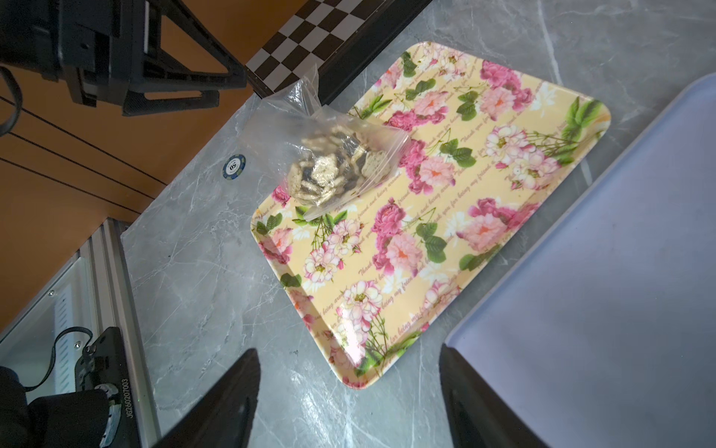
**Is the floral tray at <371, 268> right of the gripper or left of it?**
Right

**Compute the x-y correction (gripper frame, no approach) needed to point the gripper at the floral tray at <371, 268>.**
Right by 0.018 m, then down by 0.054 m

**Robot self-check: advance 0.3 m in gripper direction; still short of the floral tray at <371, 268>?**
No

